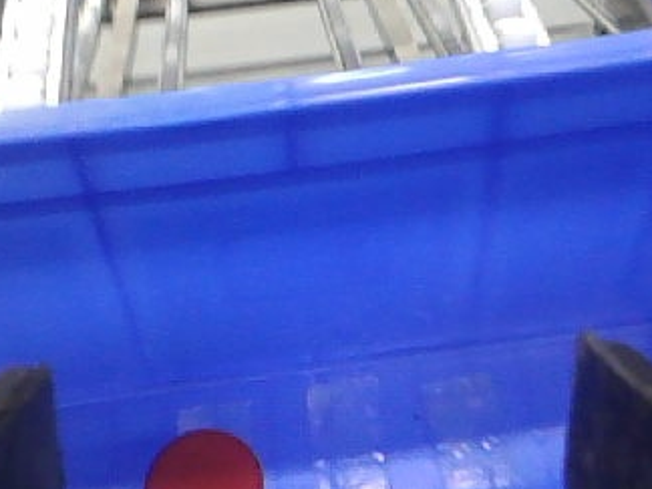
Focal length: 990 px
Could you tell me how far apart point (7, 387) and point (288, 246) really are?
Straight line: 26.1 cm.
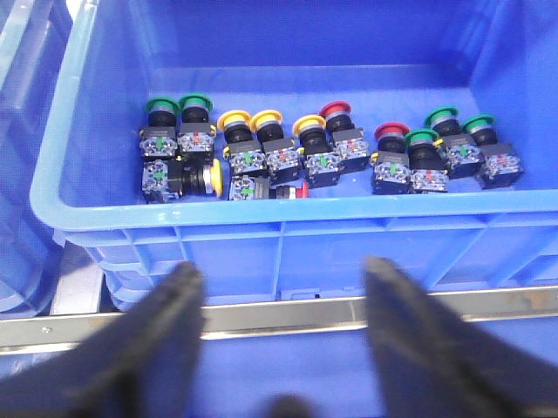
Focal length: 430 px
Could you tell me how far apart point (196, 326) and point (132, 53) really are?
Straight line: 39.6 cm.
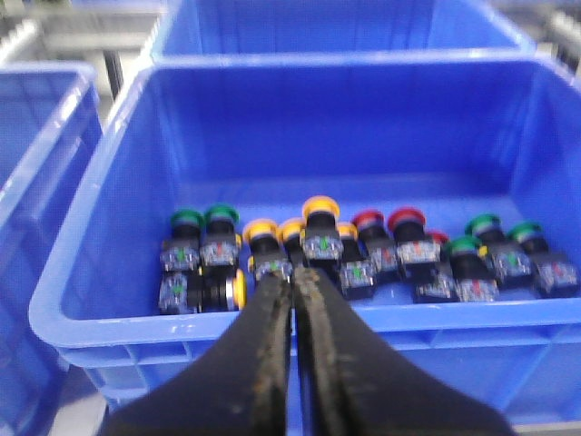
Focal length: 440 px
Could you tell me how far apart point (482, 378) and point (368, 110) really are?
Straight line: 30.4 cm.
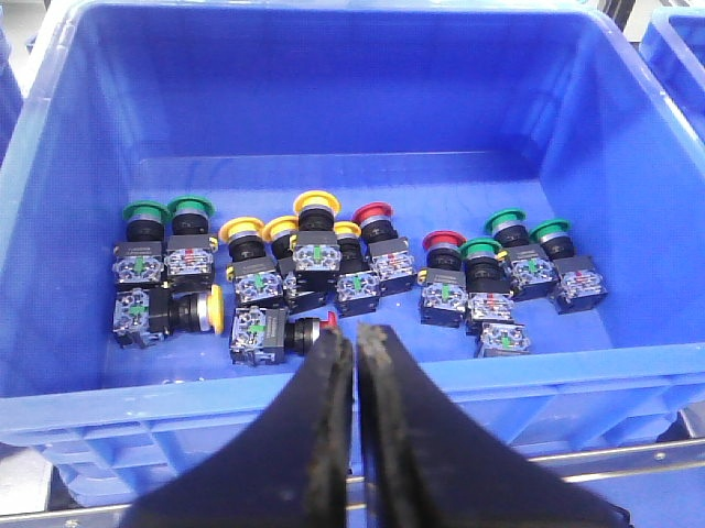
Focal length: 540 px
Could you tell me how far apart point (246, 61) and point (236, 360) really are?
Straight line: 24.3 cm.
